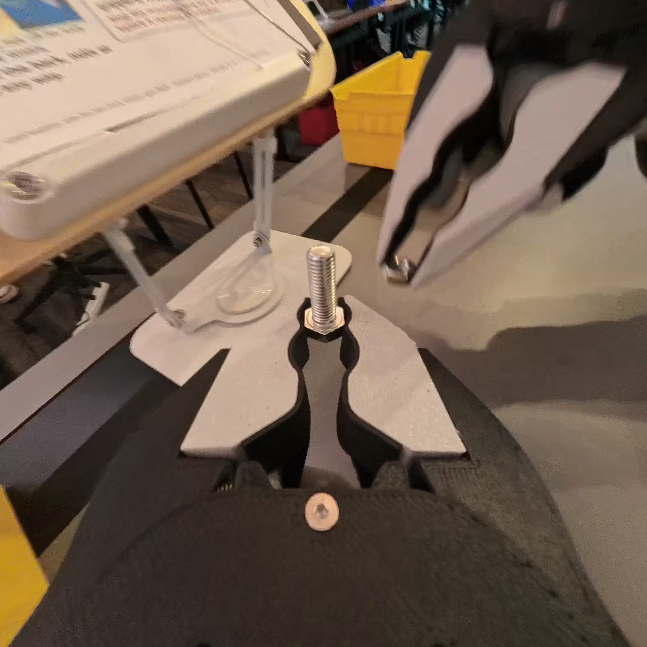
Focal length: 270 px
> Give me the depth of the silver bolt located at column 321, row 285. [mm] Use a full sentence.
The range from the camera to the silver bolt located at column 321, row 285 is 94 mm.
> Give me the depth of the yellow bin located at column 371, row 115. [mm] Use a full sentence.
The range from the camera to the yellow bin located at column 371, row 115 is 391 mm.
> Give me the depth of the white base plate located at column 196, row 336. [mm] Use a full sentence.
The range from the camera to the white base plate located at column 196, row 336 is 281 mm.
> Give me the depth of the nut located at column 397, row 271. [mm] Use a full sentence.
The range from the camera to the nut located at column 397, row 271 is 143 mm.
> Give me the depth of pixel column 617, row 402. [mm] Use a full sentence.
The range from the camera to pixel column 617, row 402 is 192 mm.
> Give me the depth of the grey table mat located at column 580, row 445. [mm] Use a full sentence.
The range from the camera to the grey table mat located at column 580, row 445 is 180 mm.
